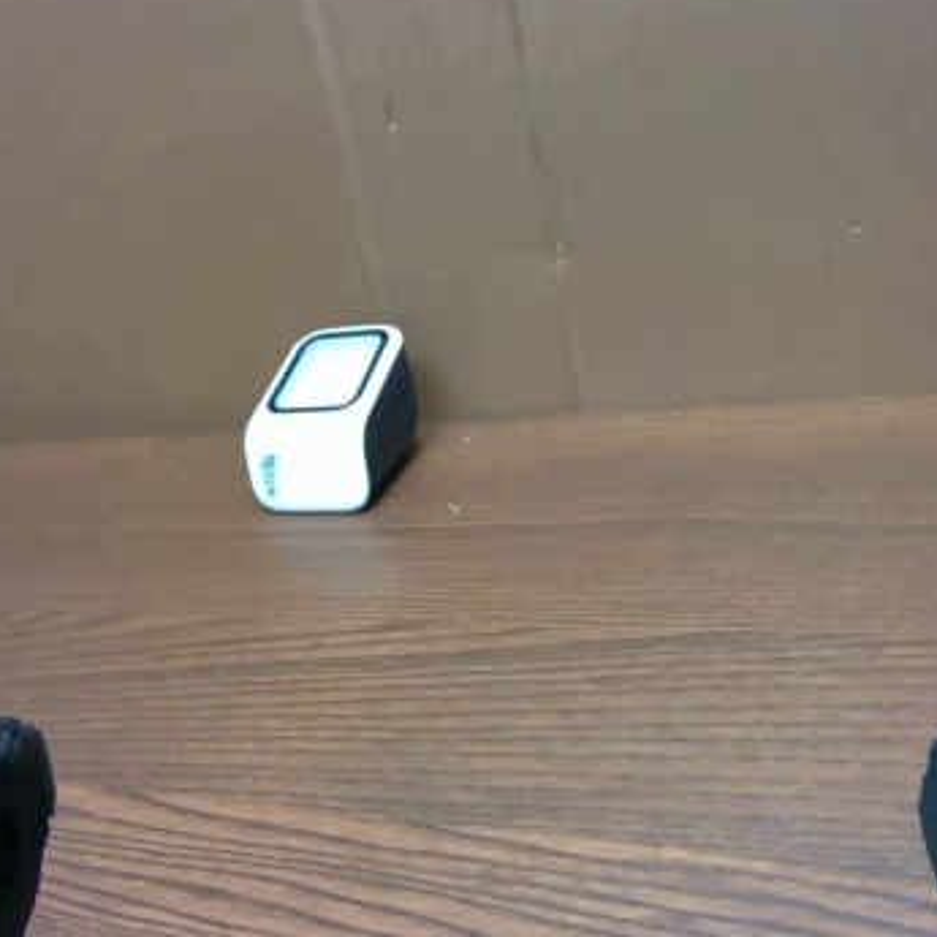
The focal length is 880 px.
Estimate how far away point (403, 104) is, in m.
0.605
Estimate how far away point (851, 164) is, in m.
0.539
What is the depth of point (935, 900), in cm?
26.8
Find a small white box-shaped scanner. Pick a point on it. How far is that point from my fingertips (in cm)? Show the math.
Where the fingertips would meet: pixel (503, 767), depth ~ 9.5 cm
Small white box-shaped scanner: pixel (332, 414), depth ~ 57.2 cm
Ahead = object depth - fingertip depth = 57.2 - 9.5 = 47.7 cm
Right of the fingertips ~ -11.2 cm
Down from the fingertips ~ -5.4 cm
Total distance = sqrt(ahead**2 + right**2 + down**2) = sqrt(47.7**2 + (-11.2)**2 + (-5.4)**2) = 49.3 cm
